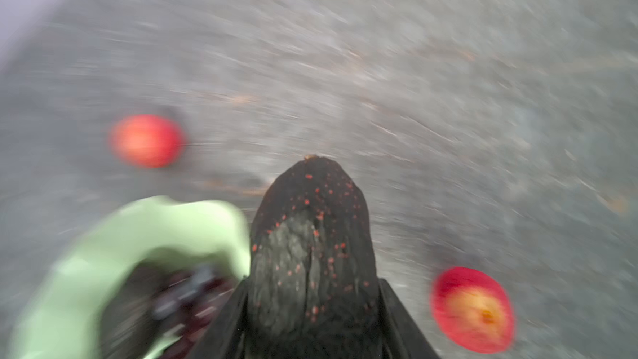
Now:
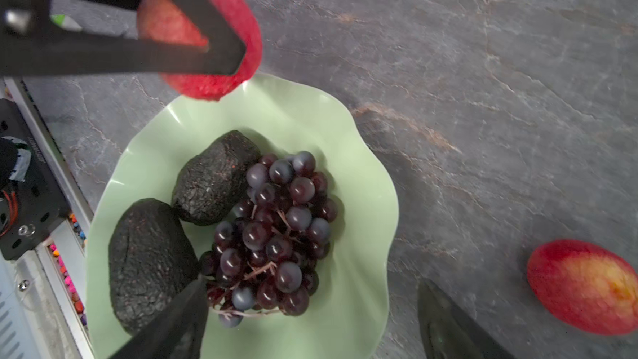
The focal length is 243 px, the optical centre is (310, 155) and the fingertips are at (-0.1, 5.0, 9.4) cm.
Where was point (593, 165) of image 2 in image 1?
[468, 185]
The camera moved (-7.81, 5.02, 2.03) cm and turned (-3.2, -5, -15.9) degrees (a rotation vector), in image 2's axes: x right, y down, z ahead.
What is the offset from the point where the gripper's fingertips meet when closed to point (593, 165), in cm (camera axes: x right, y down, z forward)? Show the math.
In image 1: (468, 185)
Lens distortion: small
Corrected for the turn = (468, 185) rotated by (3.2, 5, 15.9) degrees = (484, 220)
Shift in x = 484 - 593 = -109 px
Pixels from centre = 484 - 310 = 174 px
Depth = (focal length * move right - pixels from centre * move ahead) / shift = (243 * (-7.81) - 174 * 2.03) / (-109) = (-1897.83 - 353.22) / (-109) = -2251.05 / (-109) = 20.7 cm
Right of the camera = (x - centre x) * depth / focal length = (593 - 310) * 20.7 / 243 = 24.1 cm
Down from the camera = (y - centre y) * depth / focal length = (165 - 155) * 20.7 / 243 = 0.9 cm
From the fingertips = (right, down, depth) - fingertips = (24.1, 0.9, 20.7) - (-0.1, 5.0, 9.4) = (24.2, -4.1, 11.3) cm
Between the fingers? no
